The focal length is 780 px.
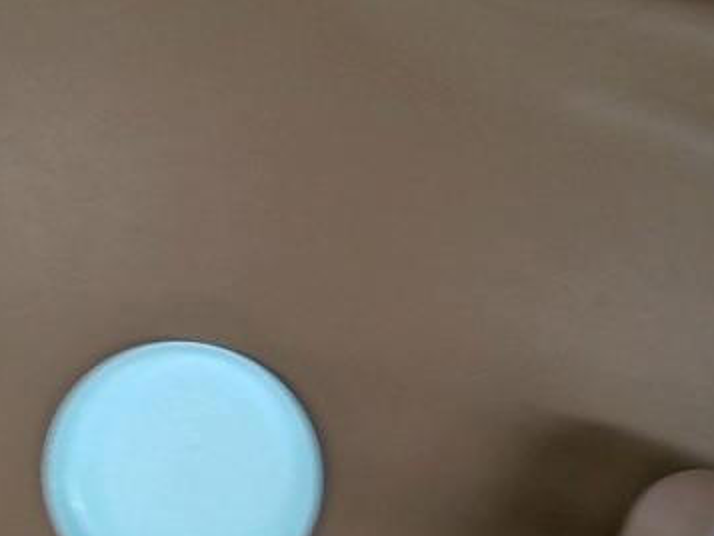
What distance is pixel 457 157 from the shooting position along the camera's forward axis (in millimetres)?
545

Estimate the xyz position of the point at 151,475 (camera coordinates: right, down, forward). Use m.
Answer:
(-0.142, 0.143, 0.513)

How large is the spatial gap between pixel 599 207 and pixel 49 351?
0.389 metres

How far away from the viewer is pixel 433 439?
54.0 cm

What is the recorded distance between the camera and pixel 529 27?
0.552 metres

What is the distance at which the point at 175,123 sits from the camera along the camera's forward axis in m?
0.526

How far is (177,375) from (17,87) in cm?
22.5

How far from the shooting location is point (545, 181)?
551 mm

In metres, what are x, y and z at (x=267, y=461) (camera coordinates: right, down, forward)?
(-0.062, 0.132, 0.520)

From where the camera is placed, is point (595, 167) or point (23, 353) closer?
point (23, 353)

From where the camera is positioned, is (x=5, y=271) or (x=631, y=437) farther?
(x=631, y=437)

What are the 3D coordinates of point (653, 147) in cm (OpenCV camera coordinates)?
(19.6, -7.9, 55.9)

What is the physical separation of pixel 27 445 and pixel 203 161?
23.3 cm

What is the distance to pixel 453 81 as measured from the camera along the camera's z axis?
0.546 metres

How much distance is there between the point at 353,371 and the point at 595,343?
0.166 meters

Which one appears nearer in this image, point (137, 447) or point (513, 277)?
point (137, 447)

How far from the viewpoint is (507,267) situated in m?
0.547

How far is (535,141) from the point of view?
1.807 ft

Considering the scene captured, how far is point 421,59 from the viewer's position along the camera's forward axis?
1.785ft

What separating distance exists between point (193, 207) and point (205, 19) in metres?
0.126

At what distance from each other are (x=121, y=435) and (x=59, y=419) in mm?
43
